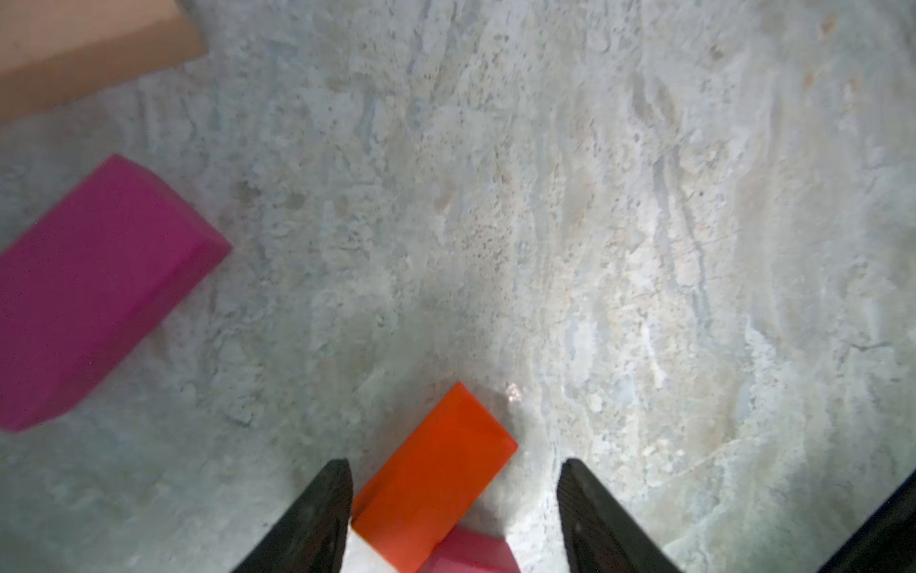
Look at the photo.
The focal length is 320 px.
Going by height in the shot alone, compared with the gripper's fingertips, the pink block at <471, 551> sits lower.
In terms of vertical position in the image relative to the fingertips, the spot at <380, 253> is further up.
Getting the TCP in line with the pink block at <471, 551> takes 6 mm to the right and 28 mm down.
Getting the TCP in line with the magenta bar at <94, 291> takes 85 mm to the left and 54 mm up.
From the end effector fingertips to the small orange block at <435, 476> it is 5 mm.
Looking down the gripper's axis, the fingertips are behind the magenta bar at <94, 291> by 5 mm.
